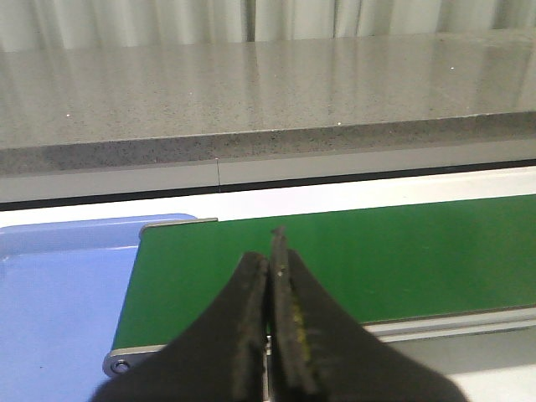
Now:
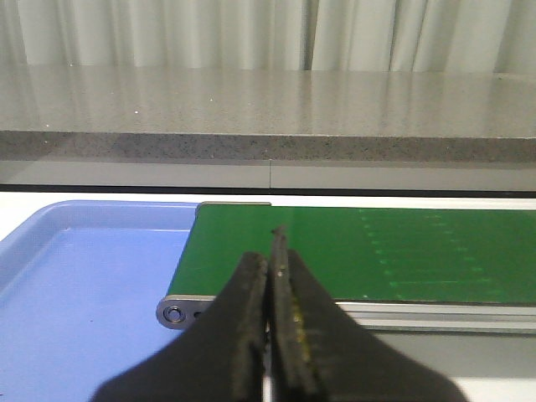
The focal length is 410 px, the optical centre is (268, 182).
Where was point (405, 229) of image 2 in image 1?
[350, 237]
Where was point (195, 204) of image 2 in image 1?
[139, 221]
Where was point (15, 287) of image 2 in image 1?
out of view
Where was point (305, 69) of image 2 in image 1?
[248, 40]
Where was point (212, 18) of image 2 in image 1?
out of view
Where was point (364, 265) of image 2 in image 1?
hidden
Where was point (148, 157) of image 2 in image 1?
[86, 167]
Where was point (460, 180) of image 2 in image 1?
[404, 161]
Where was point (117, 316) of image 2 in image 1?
[68, 358]
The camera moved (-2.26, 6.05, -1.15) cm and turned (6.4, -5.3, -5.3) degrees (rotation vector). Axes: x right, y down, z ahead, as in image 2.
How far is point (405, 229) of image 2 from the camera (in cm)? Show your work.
Match in image 1: (350, 237)
Lens distortion: small
Corrected for the turn = (350, 237) rotated by (-6.4, 5.3, 5.3) degrees = (385, 296)
Parallax in y = 296 - 229 = 67 px
Pixels from centre = 296 - 182 = 114 px
Depth = (focal length × move down - pixels from centre × move ahead) / parallax = (410 × 6.05 - 114 × (-1.15)) / 67 = (2480.5 - (-131.1)) / 67 = 2611.6 / 67 = 39.0 cm
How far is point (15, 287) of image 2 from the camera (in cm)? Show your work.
Match in image 1: out of view, so can't triangulate
Depth ≈ 41.1 cm
